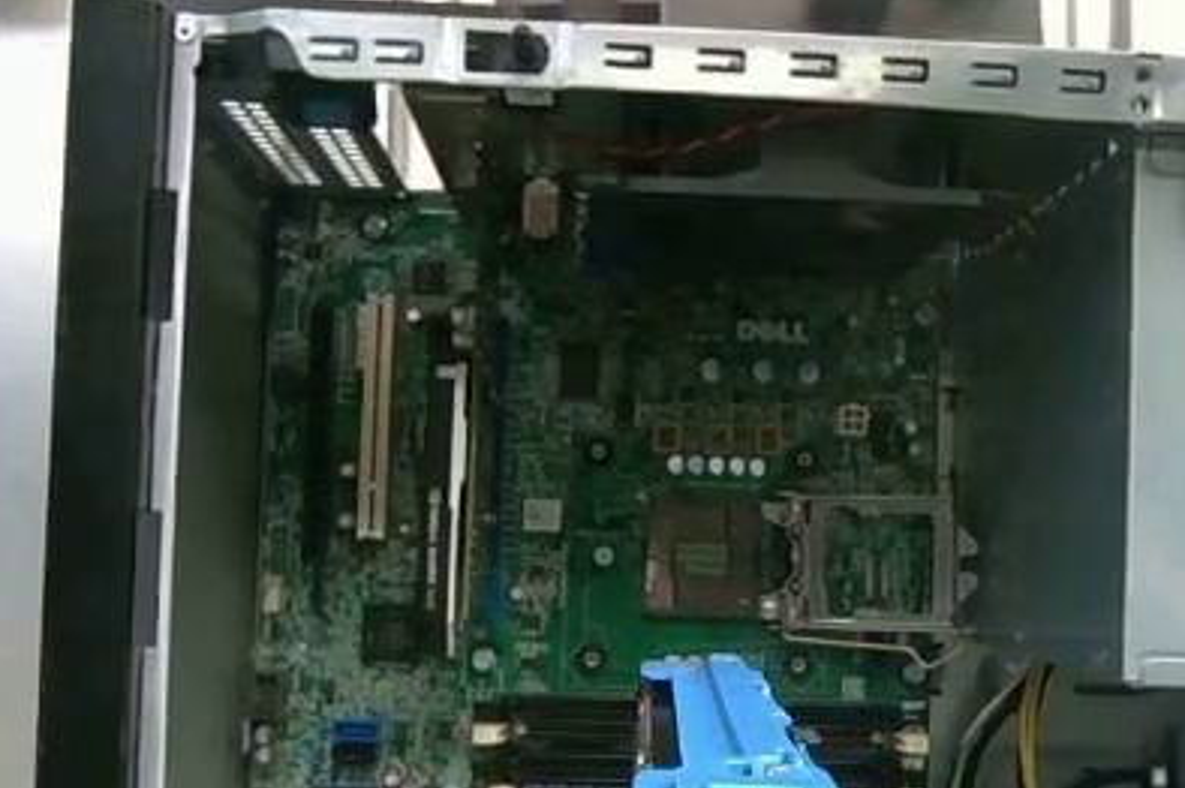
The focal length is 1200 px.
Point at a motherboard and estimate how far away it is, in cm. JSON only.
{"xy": [554, 467], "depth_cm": 43.1}
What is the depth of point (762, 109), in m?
0.29
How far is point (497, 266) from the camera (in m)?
0.43
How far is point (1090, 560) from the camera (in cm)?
32.0
